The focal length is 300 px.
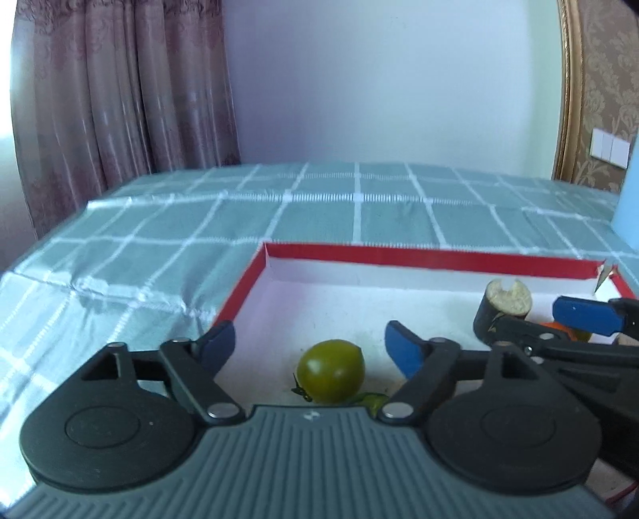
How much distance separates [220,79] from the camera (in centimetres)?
104.2

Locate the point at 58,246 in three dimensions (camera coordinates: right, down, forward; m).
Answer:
(-0.381, -0.010, 0.329)

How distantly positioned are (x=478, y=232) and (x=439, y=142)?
747mm

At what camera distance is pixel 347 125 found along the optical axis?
1006 mm

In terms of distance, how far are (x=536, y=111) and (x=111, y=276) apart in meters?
1.152

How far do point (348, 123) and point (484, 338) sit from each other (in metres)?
0.986

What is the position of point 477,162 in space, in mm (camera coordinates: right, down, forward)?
(573, -312, 883)

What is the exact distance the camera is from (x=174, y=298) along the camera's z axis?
0.230 m

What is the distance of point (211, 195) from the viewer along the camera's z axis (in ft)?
1.364

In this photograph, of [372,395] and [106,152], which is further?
[106,152]

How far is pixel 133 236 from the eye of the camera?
32.9cm

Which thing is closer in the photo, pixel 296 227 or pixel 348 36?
pixel 296 227

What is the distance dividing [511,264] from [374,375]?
0.142 meters

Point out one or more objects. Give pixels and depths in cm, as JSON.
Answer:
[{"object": "small round green tomato", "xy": [331, 369], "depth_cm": 13.5}]

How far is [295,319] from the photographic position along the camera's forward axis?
0.207 metres

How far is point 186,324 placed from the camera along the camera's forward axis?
0.206 meters

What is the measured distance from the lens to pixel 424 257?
214 mm

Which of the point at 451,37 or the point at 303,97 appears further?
the point at 303,97
